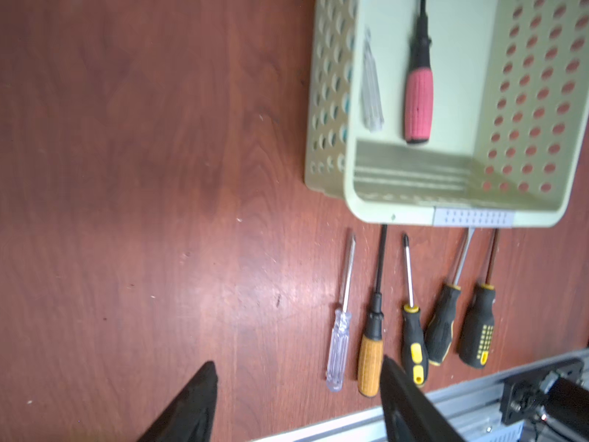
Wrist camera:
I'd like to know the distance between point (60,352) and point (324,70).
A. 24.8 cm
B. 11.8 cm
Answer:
A.
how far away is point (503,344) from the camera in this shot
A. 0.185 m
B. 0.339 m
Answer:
B.
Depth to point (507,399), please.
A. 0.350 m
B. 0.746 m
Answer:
A.
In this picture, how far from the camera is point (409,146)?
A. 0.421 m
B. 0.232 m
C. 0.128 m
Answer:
B.
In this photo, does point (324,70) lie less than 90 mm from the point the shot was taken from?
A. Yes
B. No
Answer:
B.
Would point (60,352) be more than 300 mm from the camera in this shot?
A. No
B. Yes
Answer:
A.
